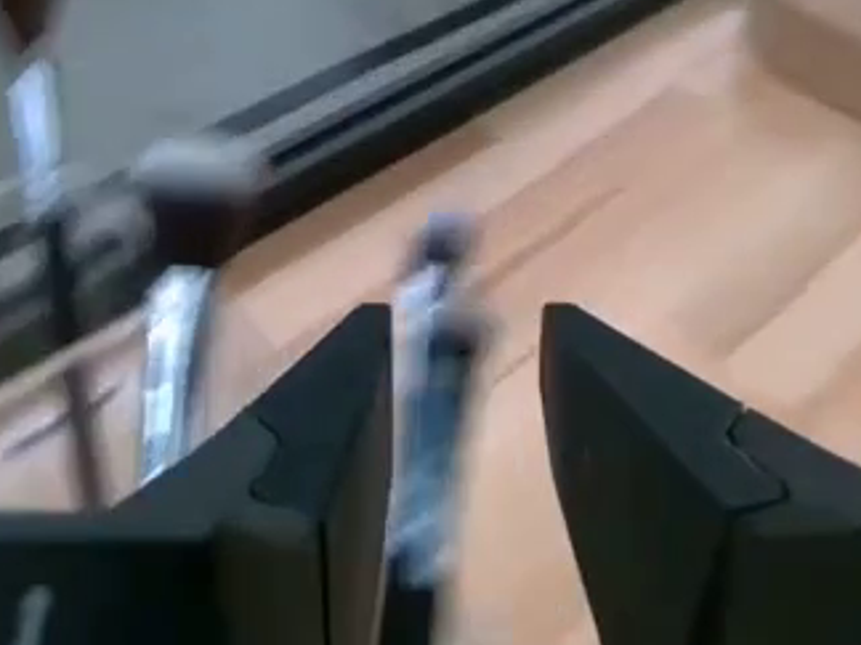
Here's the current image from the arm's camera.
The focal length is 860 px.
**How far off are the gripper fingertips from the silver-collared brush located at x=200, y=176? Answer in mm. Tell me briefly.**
Close to 73mm.

